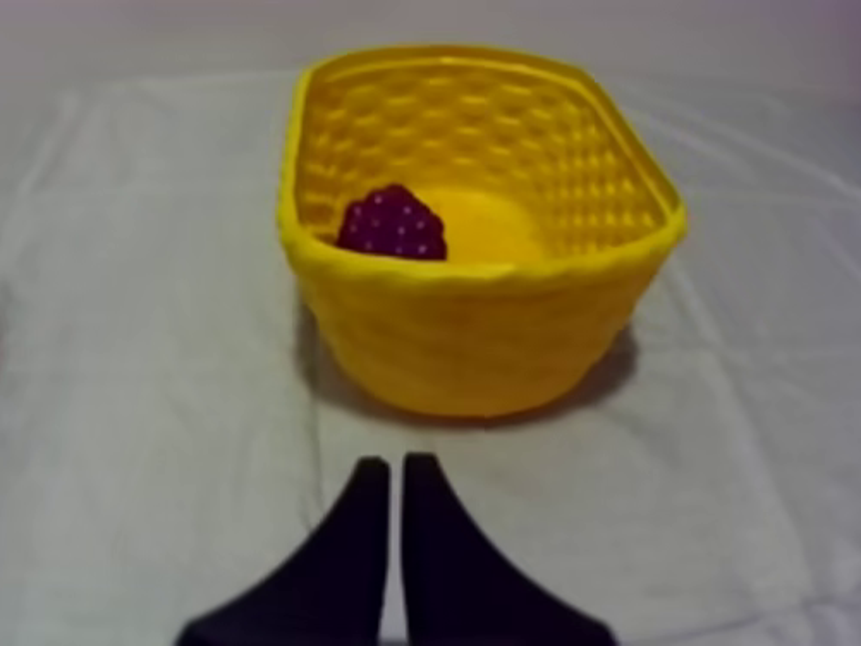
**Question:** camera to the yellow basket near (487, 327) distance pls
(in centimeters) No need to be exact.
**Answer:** 26 cm

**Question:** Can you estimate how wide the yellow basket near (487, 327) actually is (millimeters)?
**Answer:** 157 mm

